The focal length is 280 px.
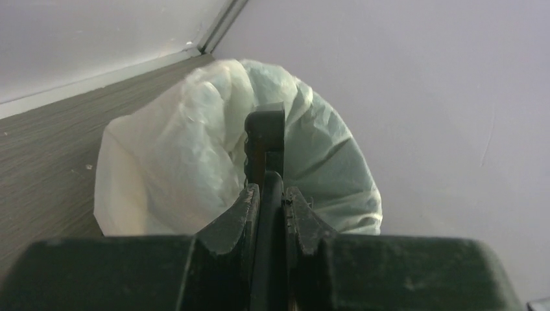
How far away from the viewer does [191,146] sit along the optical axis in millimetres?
187

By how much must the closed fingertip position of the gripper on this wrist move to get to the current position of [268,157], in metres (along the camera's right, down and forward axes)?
(-0.002, -0.018, 0.027)

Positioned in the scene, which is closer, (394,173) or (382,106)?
(382,106)

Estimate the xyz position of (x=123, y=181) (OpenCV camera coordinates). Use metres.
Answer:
(-0.139, 0.022, 0.255)

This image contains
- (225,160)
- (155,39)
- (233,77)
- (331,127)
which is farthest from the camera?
(155,39)

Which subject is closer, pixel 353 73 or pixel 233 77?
pixel 233 77

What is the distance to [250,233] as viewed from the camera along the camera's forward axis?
0.088 m

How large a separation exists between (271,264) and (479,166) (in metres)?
0.643

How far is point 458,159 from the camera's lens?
0.582m

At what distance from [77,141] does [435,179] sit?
26.92 inches

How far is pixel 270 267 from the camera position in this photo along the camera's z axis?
0.088 metres

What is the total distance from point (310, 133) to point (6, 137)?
37.7 cm

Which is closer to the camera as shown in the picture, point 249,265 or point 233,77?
point 249,265

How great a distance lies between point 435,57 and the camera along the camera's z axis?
0.513 meters

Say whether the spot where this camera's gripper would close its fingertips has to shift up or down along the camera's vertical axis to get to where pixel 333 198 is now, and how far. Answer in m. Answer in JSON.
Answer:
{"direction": "down", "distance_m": 0.033}

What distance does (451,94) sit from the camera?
0.531m

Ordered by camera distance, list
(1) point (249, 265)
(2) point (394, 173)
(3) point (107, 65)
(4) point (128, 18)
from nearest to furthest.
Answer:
(1) point (249, 265)
(4) point (128, 18)
(3) point (107, 65)
(2) point (394, 173)

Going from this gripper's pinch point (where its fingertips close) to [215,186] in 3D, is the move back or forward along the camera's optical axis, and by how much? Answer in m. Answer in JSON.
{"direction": "forward", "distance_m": 0.030}

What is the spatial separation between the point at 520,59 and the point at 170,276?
2.067 feet

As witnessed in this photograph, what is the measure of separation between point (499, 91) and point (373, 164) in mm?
275

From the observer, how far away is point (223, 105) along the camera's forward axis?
23.5cm

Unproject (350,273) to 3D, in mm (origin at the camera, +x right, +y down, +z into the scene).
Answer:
(9, 13, 32)

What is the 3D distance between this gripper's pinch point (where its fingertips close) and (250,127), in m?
0.052

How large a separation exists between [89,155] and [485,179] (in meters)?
0.729

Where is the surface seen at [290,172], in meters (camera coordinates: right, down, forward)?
(0.021, 0.021, 0.377)

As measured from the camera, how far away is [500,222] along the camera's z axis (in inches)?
24.04

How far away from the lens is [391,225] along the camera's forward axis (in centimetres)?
73.2
